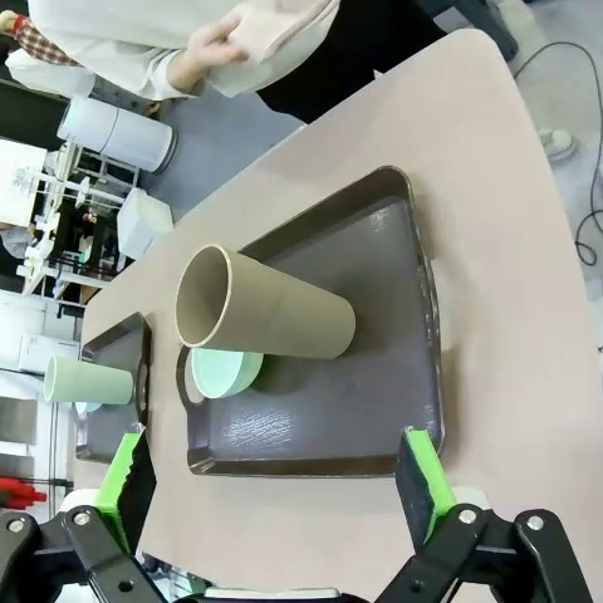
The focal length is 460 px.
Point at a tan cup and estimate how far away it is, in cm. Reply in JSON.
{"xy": [239, 304], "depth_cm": 33.9}
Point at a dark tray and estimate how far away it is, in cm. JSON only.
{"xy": [314, 417], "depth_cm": 46.2}
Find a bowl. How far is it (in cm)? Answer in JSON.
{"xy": [225, 373], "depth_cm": 52.6}
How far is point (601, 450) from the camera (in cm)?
24.6
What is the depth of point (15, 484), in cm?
350.9
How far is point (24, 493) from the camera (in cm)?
353.2
